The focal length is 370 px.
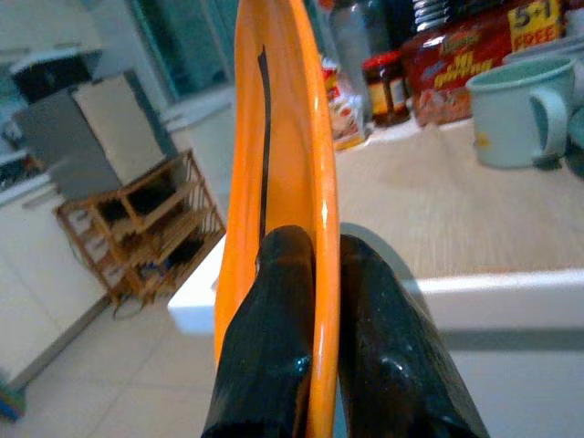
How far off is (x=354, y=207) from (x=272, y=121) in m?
0.206

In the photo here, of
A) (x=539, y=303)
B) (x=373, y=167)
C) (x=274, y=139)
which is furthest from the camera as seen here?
(x=373, y=167)

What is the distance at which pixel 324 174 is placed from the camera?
2.89 inches

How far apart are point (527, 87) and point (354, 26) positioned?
14.89 inches

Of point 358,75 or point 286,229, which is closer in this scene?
point 286,229

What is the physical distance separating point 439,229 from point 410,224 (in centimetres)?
2.5

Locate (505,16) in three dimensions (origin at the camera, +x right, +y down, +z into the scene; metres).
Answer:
(0.257, -0.239, 0.442)

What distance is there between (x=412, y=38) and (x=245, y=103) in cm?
39.4

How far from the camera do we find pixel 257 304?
6.5 cm

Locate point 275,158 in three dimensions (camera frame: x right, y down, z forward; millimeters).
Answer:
(-8, -26, 168)

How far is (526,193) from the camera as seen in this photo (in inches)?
11.32

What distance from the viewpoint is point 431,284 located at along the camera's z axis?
232mm

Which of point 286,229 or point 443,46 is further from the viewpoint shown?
point 443,46

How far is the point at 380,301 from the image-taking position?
0.065 m

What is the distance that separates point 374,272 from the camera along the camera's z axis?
0.237 feet

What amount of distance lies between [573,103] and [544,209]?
0.105 m

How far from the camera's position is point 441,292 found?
0.737 ft

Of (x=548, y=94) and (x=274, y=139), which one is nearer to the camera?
(x=274, y=139)

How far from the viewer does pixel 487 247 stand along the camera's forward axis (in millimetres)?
246

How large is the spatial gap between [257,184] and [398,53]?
0.456m

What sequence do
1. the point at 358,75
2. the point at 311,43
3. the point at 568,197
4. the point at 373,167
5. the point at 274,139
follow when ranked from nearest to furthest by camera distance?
the point at 311,43 → the point at 274,139 → the point at 568,197 → the point at 373,167 → the point at 358,75

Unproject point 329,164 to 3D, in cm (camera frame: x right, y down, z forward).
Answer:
(0.8, -1.0, 7.4)

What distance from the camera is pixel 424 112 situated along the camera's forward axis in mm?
516
